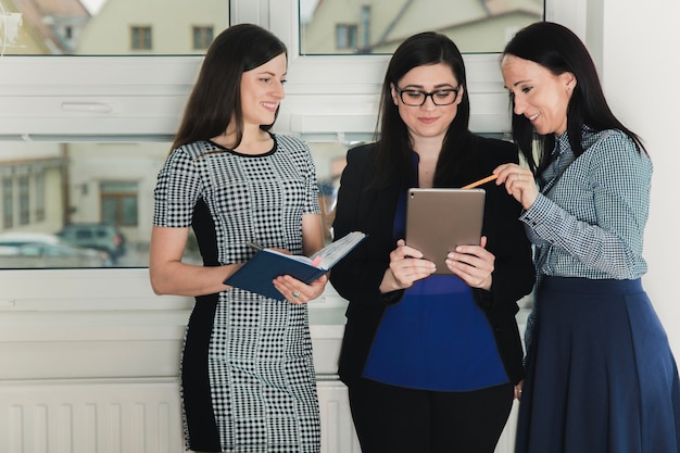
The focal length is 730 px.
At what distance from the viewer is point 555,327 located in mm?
1558

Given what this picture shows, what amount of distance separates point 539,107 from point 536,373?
58cm

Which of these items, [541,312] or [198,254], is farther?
[198,254]

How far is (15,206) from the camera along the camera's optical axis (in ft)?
7.48

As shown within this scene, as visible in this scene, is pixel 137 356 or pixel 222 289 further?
pixel 137 356

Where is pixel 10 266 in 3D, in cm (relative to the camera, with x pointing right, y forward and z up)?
(-103, 228, -13)

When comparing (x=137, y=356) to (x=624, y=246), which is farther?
(x=137, y=356)

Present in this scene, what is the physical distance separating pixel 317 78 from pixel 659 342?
122 cm

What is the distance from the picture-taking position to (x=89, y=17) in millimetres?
2238

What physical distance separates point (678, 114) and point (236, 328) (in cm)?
135

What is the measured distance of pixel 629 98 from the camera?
2.04m

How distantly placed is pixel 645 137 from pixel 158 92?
1.42 metres

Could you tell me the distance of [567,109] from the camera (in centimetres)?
159

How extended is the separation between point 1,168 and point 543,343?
169 centimetres

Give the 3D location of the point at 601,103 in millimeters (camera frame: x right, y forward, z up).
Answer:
(557, 1562, 262)

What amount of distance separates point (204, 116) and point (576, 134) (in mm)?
811

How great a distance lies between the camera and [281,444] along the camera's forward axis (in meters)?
1.62

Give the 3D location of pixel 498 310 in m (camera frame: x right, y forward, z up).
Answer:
(0.34, 1.60, -0.18)

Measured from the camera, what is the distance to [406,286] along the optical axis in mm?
1534

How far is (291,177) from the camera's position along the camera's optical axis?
5.51 feet

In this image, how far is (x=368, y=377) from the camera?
1.62m
